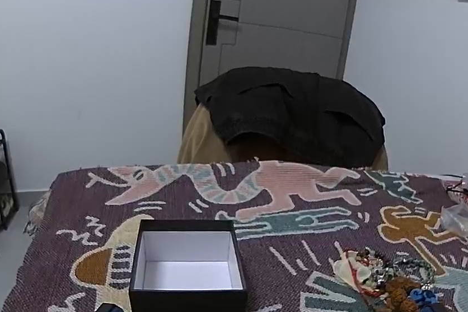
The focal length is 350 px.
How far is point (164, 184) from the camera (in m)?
0.55
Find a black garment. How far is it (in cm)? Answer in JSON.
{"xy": [321, 119], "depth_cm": 82.2}
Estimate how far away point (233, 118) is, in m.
0.74
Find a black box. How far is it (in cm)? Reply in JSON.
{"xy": [174, 251], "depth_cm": 38.3}
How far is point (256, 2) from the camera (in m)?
1.54
